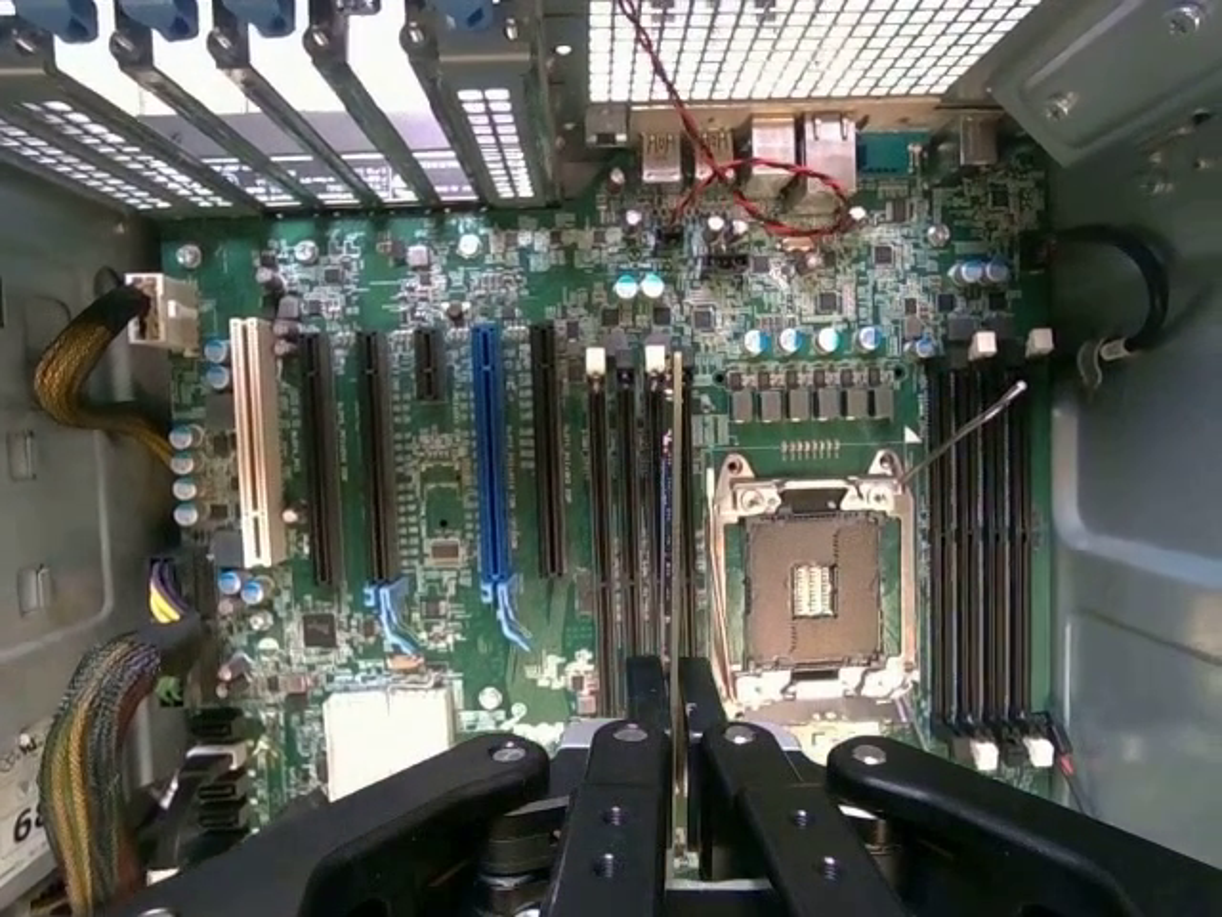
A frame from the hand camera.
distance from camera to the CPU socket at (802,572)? 10.9 in
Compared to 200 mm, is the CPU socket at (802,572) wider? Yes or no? no
